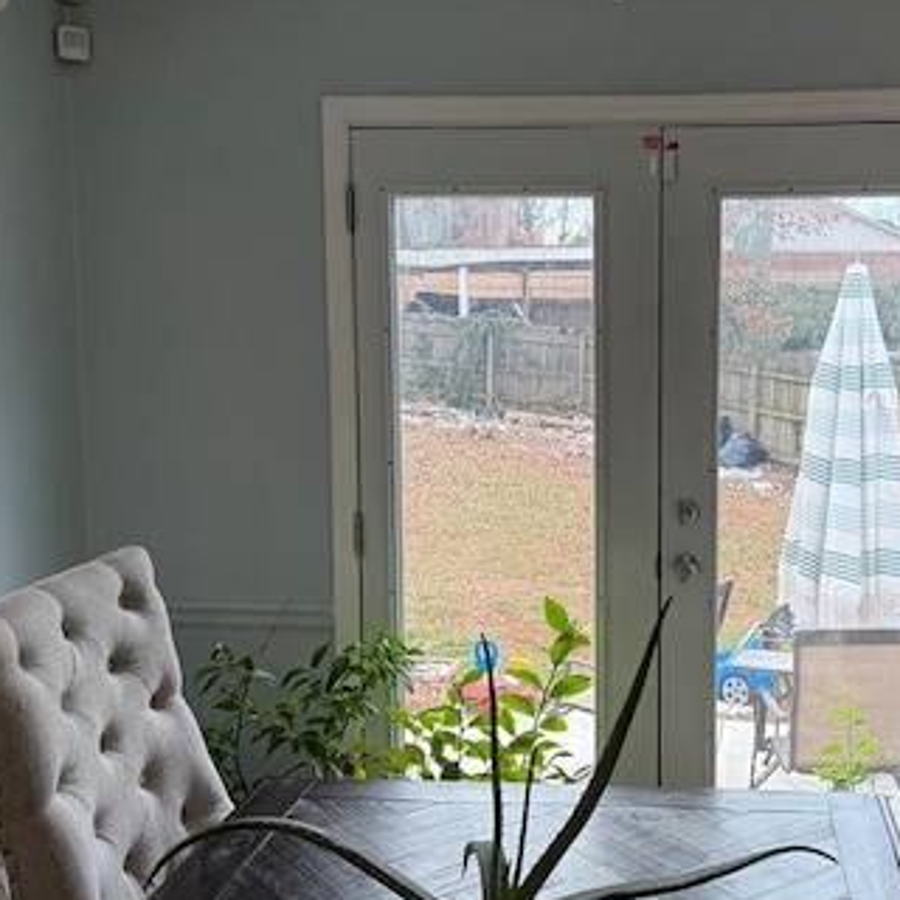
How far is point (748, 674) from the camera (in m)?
2.959
